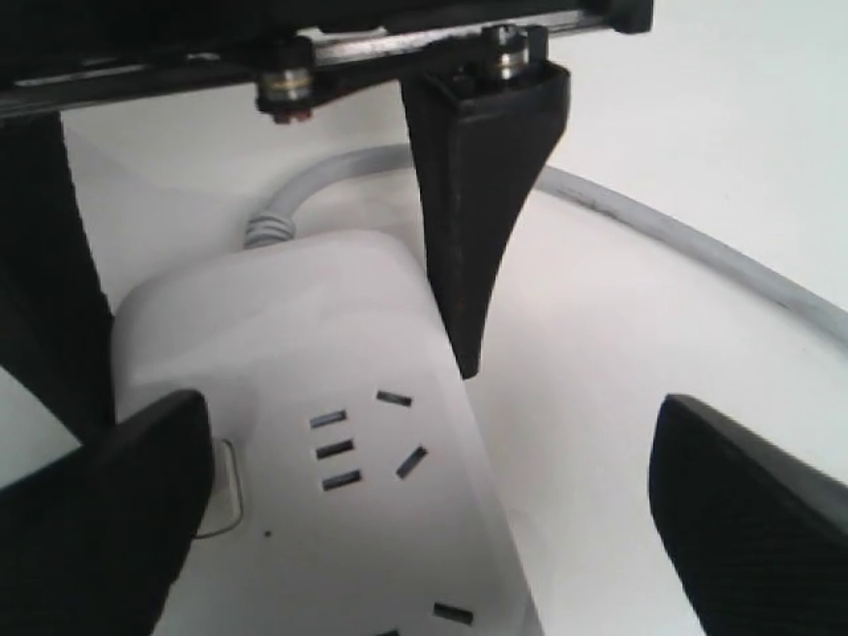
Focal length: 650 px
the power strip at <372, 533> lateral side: Left
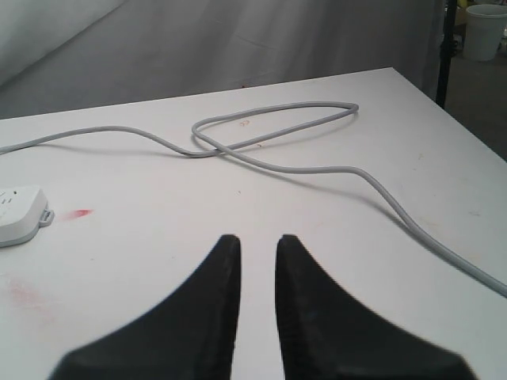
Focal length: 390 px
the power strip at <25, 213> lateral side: Left
